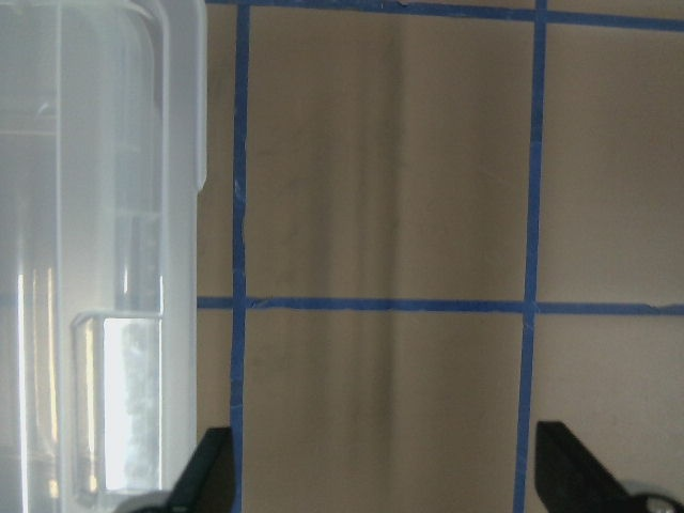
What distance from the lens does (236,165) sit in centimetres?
39.0

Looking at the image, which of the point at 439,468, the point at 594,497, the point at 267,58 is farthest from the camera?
the point at 439,468

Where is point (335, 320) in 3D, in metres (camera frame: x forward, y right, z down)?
(0.402, -0.007, 0.051)

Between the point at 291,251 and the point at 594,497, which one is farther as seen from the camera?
the point at 291,251

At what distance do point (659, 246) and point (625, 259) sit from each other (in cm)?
3.2

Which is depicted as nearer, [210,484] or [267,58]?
[210,484]

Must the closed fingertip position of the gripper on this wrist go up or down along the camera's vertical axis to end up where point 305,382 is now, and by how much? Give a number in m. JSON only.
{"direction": "down", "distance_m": 0.044}

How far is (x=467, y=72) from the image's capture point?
1.307ft

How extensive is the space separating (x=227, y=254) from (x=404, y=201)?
0.485 ft

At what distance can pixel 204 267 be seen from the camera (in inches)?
15.44

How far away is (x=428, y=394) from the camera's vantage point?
41.1cm

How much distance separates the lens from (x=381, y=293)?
404mm

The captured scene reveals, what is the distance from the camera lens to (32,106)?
1.137 ft

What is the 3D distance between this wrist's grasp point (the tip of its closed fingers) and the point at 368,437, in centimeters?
26.6

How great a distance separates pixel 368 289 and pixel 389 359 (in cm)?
6.1

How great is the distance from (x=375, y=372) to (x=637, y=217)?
0.254 metres

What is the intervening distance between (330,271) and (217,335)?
0.103 metres

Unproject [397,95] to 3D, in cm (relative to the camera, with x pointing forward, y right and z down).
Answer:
(39.6, 4.2, -12.8)

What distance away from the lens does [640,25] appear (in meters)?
0.406

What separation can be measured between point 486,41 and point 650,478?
0.397 m

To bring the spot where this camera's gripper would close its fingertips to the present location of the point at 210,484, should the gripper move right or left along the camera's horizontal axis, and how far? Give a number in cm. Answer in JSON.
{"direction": "left", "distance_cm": 4.4}

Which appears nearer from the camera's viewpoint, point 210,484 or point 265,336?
point 210,484

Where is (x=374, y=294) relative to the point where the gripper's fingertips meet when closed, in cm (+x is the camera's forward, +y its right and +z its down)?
(24.3, 1.3, -2.7)

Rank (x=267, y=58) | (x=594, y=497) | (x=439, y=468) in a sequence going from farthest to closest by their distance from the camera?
(x=439, y=468) > (x=267, y=58) > (x=594, y=497)

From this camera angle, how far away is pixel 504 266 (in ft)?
1.345

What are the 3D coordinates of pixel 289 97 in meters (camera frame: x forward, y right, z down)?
(0.390, -0.043, -0.124)

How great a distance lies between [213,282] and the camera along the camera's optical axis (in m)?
0.394
